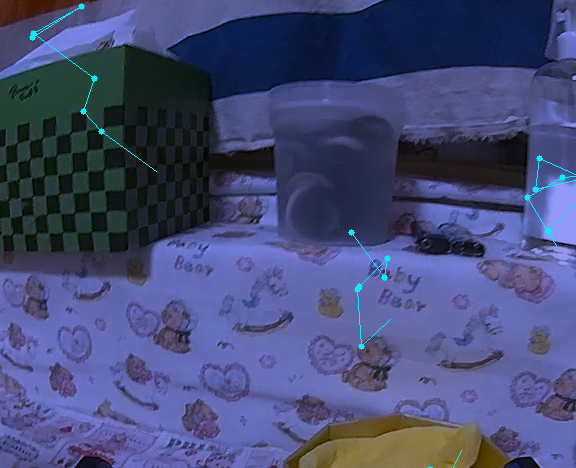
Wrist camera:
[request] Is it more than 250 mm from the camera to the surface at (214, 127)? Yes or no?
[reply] Yes
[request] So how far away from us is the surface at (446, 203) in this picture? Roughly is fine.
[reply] 370 mm
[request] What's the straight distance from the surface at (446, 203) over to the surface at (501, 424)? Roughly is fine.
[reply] 190 mm
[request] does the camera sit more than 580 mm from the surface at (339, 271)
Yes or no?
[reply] No
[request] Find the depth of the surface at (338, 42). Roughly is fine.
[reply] 360 mm
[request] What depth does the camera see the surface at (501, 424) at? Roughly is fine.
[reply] 253 mm
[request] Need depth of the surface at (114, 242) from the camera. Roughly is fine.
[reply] 276 mm
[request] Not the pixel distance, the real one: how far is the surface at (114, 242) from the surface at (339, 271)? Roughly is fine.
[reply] 143 mm
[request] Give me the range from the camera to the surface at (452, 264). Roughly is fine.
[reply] 256 mm
